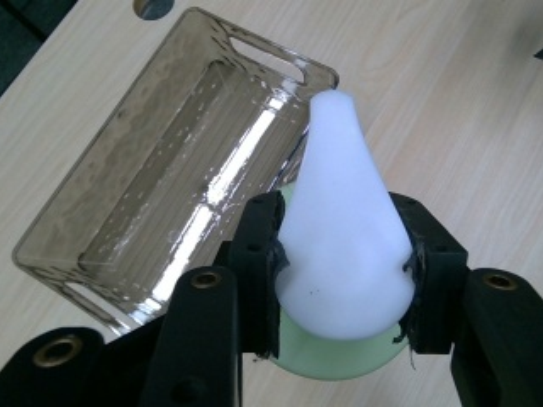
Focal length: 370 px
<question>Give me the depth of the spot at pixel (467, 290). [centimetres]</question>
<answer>The range from the camera to the spot at pixel (467, 290) is 6.8 centimeters.</answer>
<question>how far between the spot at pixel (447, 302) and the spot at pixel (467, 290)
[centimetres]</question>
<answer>The real-world distance between the spot at pixel (447, 302) and the spot at pixel (467, 290) is approximately 0.9 centimeters.</answer>
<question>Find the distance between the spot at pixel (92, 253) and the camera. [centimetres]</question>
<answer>The picture puts the spot at pixel (92, 253) at a depth of 37.2 centimeters.</answer>
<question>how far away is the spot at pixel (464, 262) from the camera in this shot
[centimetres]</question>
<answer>The spot at pixel (464, 262) is at a depth of 7.4 centimeters.</answer>
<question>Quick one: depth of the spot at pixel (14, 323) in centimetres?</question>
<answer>The depth of the spot at pixel (14, 323) is 36.9 centimeters.</answer>
